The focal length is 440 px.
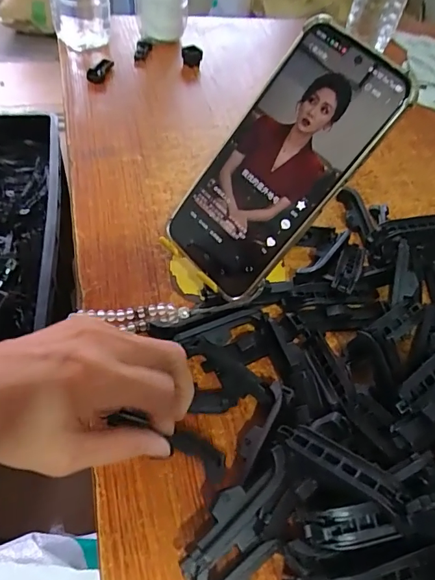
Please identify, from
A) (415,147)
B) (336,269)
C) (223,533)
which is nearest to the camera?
(223,533)

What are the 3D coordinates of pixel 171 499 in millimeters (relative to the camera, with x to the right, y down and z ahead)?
(-26, 118, 249)

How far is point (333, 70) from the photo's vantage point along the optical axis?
10.35 inches

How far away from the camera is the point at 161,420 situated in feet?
0.729

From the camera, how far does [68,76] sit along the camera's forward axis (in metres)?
0.514

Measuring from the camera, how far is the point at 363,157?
0.259 metres

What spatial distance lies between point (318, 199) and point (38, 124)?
33.04 inches

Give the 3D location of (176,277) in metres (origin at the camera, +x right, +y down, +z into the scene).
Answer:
(-0.032, -0.010, 0.346)

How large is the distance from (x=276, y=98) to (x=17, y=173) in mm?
773

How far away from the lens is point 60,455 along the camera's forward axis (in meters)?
0.201

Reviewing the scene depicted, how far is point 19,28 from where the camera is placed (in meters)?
1.846

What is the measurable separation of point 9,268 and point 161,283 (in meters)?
0.504

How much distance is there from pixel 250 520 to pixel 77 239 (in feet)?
0.806

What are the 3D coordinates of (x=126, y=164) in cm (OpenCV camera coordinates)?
(-8.9, -12.2, 43.2)

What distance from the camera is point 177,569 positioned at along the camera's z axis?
0.747 ft

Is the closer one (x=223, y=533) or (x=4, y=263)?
(x=223, y=533)

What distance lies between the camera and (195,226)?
1.016 ft

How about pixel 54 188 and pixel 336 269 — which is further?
pixel 54 188

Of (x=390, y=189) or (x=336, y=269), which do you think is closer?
(x=336, y=269)

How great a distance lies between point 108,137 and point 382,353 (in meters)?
0.334

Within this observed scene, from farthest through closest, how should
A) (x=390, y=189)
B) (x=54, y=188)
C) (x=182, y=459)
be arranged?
(x=54, y=188)
(x=390, y=189)
(x=182, y=459)

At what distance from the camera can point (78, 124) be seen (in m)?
0.452

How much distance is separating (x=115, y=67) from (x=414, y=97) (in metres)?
0.402
